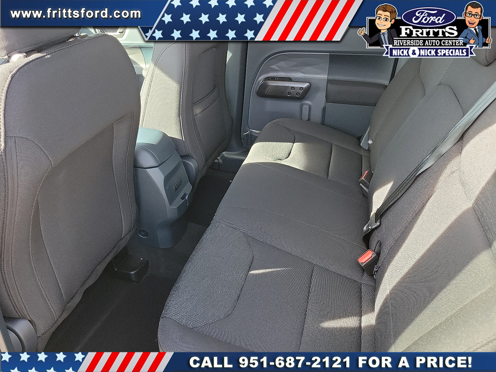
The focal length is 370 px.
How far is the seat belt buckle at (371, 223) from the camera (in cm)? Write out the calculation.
Edge pixels: (362, 230), (380, 219)
Real size ≈ 6.5 cm
Apparent size = √((380 - 362)² + (230 - 219)²) = 21 px
Depth = focal length · real size / apparent size = 370 · 6.5 / 21 = 114.5 cm
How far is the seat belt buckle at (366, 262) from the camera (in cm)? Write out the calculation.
Edge pixels: (357, 259), (373, 271)
Real size ≈ 5.5 cm
Apparent size = √((373 - 357)² + (271 - 259)²) = 20 px
Depth = focal length · real size / apparent size = 370 · 5.5 / 20 = 101.8 cm
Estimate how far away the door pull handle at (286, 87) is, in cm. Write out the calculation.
Edge pixels: (259, 86), (309, 88)
Real size ≈ 23.8 cm
Apparent size = √((309 - 259)² + (88 - 86)²) = 50 px
Depth = focal length · real size / apparent size = 370 · 23.8 / 50 = 176.1 cm
